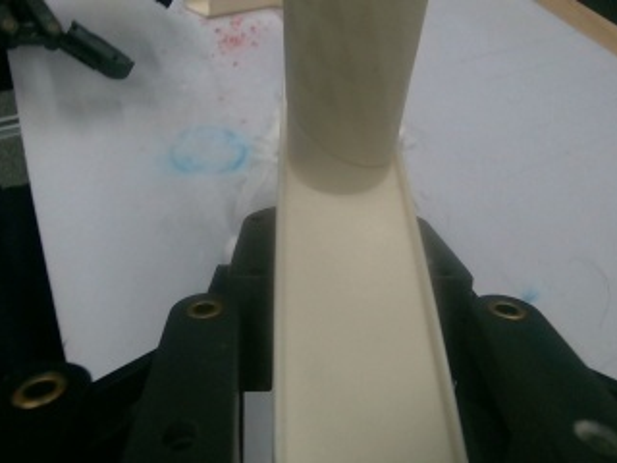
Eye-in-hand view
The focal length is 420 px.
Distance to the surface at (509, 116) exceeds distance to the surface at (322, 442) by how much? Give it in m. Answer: 0.263
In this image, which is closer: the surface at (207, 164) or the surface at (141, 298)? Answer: surface at (141, 298)
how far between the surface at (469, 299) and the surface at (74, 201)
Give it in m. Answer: 0.232
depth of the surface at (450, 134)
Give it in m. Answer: 0.306
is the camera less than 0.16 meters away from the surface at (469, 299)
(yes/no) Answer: Yes
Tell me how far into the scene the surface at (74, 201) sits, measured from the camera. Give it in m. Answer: 0.238
